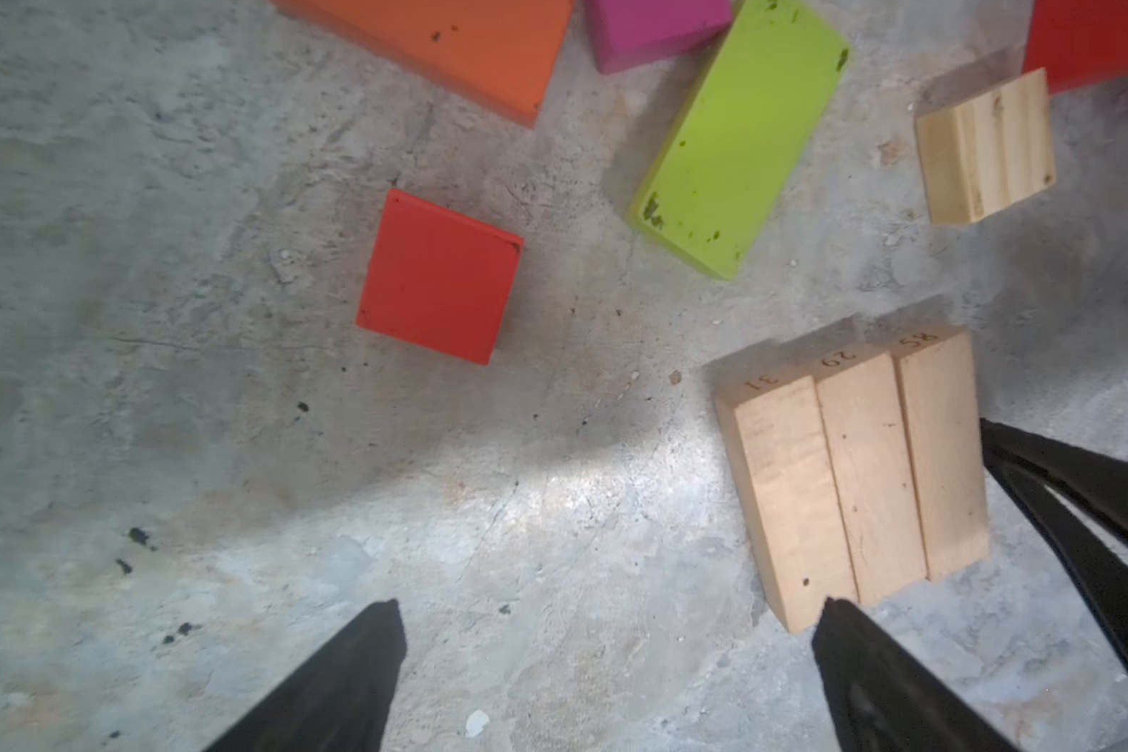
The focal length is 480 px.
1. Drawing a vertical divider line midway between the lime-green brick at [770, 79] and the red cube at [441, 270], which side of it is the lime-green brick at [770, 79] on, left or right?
Right.
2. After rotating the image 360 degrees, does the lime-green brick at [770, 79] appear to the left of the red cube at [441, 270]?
No.
